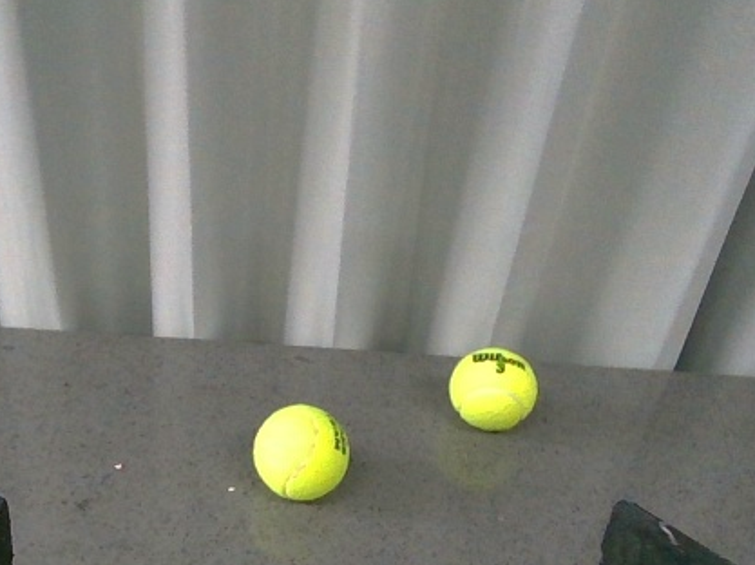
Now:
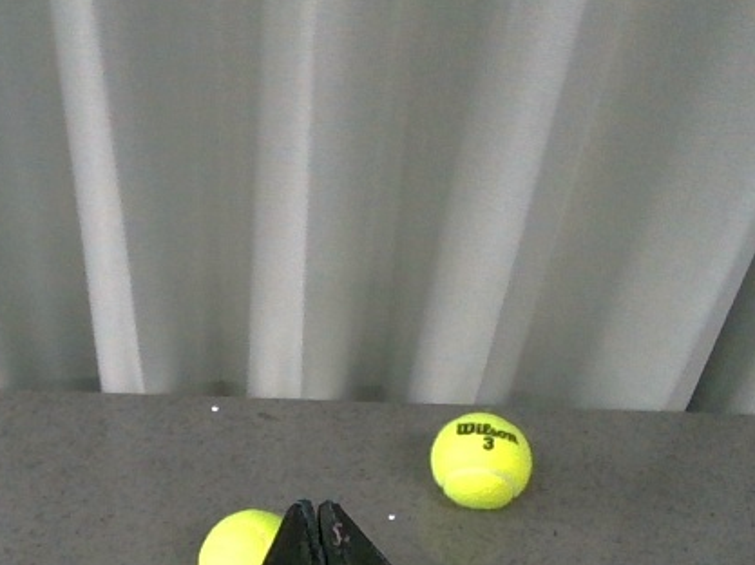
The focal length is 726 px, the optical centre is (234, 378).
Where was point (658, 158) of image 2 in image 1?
[646, 135]
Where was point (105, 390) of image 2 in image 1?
[158, 334]
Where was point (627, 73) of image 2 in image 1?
[619, 60]
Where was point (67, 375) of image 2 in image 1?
[122, 324]
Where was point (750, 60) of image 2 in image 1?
[721, 51]
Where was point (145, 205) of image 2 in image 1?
[207, 163]
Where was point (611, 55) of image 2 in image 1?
[605, 44]
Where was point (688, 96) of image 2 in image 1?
[671, 81]
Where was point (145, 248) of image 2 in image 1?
[204, 203]
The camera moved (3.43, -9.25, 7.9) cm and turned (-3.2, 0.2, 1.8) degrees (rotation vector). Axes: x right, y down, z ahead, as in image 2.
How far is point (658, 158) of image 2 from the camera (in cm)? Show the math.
In image 1: (646, 135)
Lens distortion: small
Corrected for the turn = (646, 135) rotated by (3.2, -0.2, -1.8) degrees = (643, 76)
Parallax in y = 76 - 158 = -82 px
Pixels from centre = 76 - 378 = -302 px
Depth = (focal length × move down - pixels from centre × move ahead) / parallax = (726 × (-9.25) - (-302) × 7.9) / (-82) = (-6715.5 - (-2385.8)) / (-82) = -4329.7 / (-82) = 52.8 cm
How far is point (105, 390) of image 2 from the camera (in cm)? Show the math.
In image 1: (158, 334)
Lens distortion: small
Corrected for the turn = (158, 334) rotated by (3.2, -0.2, -1.8) degrees = (153, 296)
Parallax in y = 296 - 390 = -94 px
Pixels from centre = 296 - 378 = -82 px
Depth = (focal length × move down - pixels from centre × move ahead) / parallax = (726 × (-9.25) - (-82) × 7.9) / (-94) = (-6715.5 - (-647.8)) / (-94) = -6067.7 / (-94) = 64.5 cm
